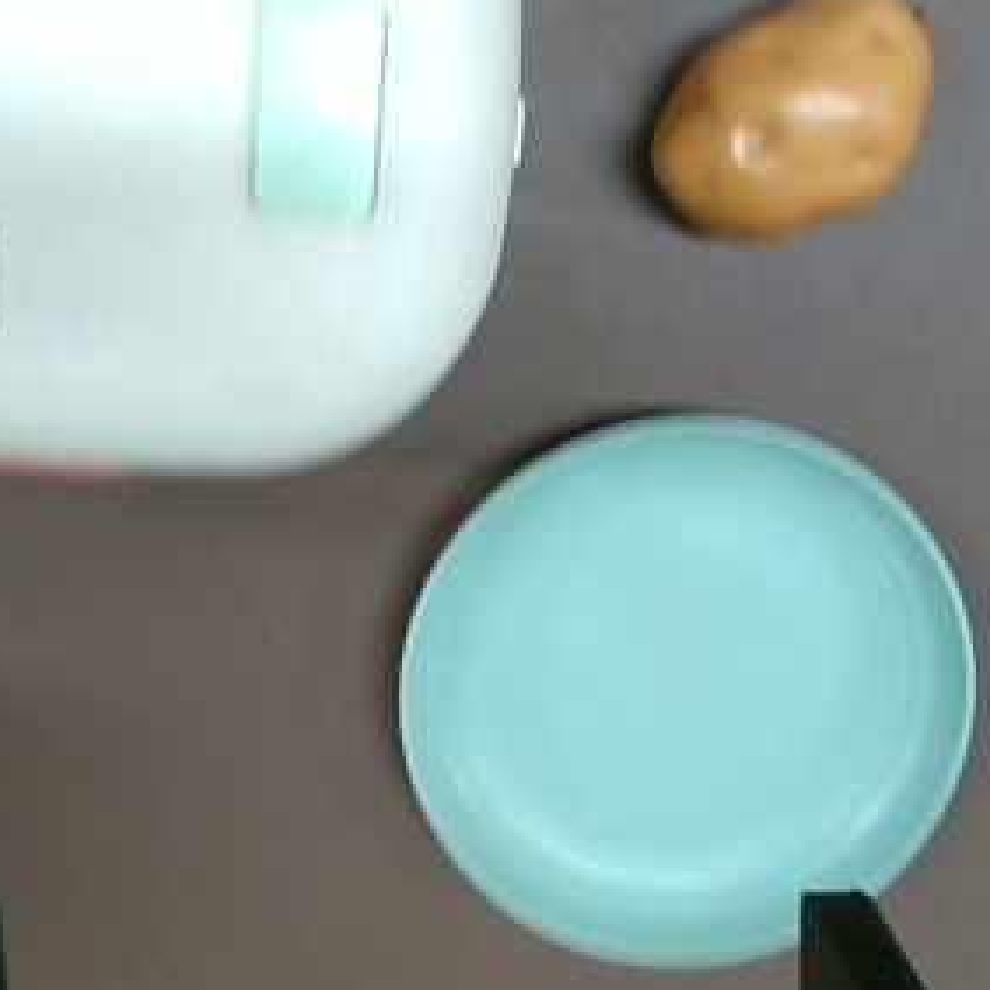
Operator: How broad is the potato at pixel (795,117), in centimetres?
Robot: 9.0 cm
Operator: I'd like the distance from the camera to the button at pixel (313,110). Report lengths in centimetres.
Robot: 26.7 cm
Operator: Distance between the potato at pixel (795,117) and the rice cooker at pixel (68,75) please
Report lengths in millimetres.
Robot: 218 mm
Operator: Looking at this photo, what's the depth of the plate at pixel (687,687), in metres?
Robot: 0.479 m
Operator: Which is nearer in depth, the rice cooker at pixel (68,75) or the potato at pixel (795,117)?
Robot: The rice cooker
